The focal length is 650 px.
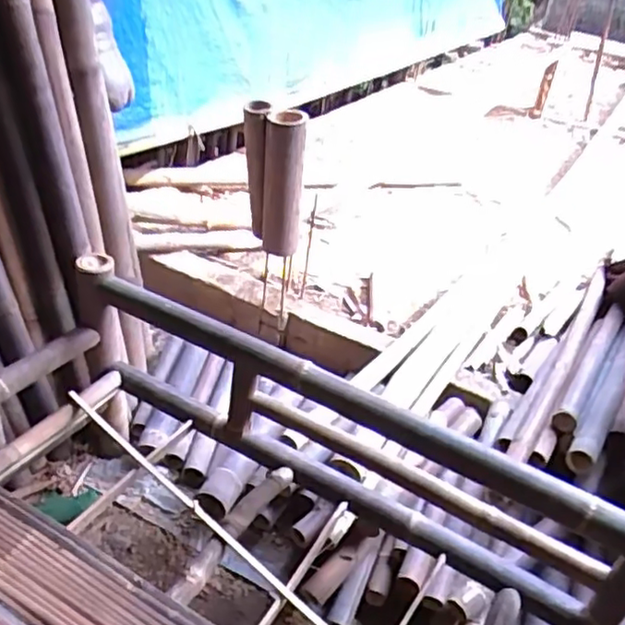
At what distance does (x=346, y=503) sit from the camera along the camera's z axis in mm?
1323

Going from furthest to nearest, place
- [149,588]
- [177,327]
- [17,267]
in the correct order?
[17,267] > [177,327] > [149,588]

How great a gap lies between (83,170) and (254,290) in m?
0.794

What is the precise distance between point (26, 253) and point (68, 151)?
25.7 cm

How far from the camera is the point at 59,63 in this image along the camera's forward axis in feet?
4.572

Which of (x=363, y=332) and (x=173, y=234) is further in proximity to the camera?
(x=173, y=234)

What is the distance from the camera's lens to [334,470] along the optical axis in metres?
1.405

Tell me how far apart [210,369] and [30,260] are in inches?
27.43

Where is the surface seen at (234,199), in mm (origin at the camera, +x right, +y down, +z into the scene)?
(-319, -443, 2657)

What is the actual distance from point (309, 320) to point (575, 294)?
982mm

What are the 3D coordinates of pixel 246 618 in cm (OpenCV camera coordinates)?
(-15.3, 70.6, 143.0)

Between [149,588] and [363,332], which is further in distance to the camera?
[363,332]

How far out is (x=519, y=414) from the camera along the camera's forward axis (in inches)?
68.84

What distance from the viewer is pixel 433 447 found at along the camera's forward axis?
1.188m

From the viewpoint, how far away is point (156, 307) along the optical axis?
1390 millimetres

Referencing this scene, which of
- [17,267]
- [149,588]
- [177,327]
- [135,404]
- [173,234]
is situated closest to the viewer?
[149,588]

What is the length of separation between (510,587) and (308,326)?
1.086 metres

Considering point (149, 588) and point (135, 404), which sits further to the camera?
point (135, 404)

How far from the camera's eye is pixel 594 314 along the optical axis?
2.249 metres

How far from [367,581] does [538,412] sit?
2.028 ft

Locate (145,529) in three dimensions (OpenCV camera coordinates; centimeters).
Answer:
(-42.4, 55.2, 158.2)

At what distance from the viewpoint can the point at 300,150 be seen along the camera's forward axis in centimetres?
170.3

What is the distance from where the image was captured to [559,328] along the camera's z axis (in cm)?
222.9
